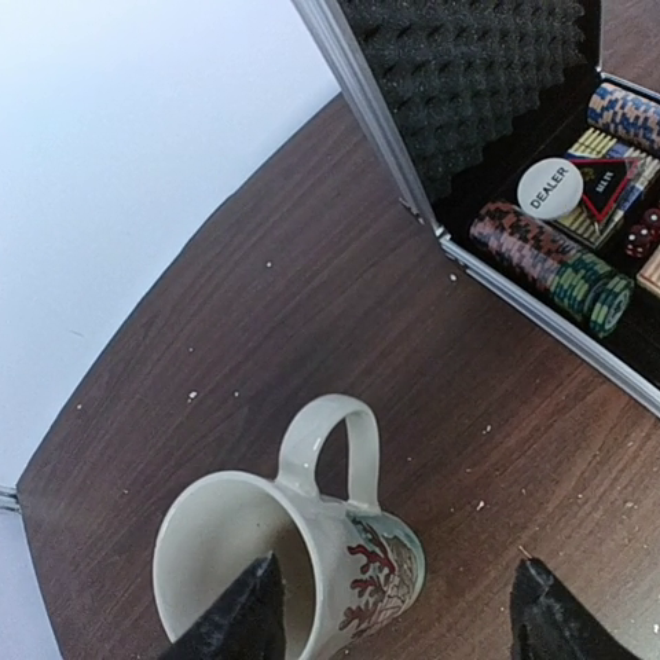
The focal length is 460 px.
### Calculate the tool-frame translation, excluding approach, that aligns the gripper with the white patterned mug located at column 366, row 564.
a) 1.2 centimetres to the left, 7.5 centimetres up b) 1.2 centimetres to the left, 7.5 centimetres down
b) 1.2 centimetres to the left, 7.5 centimetres down

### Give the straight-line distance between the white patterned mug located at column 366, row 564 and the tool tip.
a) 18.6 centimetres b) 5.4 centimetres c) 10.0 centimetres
c) 10.0 centimetres

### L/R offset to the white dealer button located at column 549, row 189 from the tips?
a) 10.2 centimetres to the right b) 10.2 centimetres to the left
a) 10.2 centimetres to the right

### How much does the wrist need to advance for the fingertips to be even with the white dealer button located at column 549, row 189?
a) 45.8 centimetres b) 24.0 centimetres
b) 24.0 centimetres

